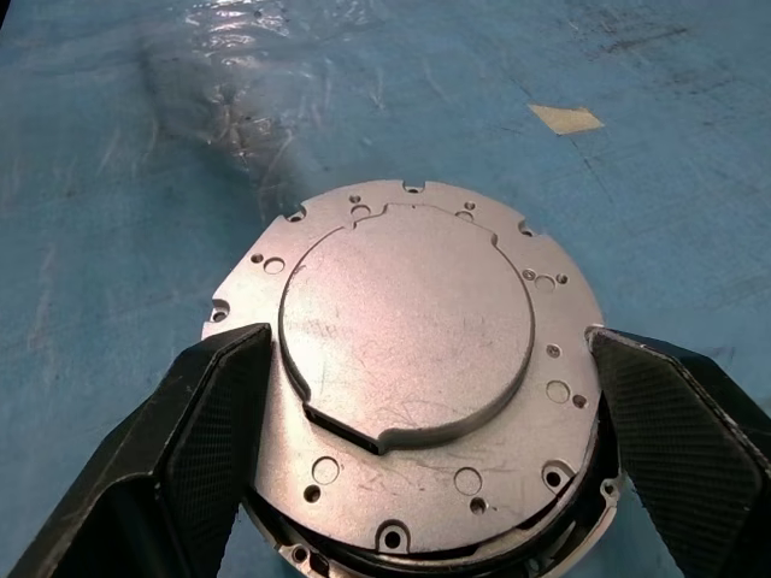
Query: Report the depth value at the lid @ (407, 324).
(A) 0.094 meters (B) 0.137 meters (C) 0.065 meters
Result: (A) 0.094 meters
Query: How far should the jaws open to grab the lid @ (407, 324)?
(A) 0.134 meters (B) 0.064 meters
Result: (B) 0.064 meters
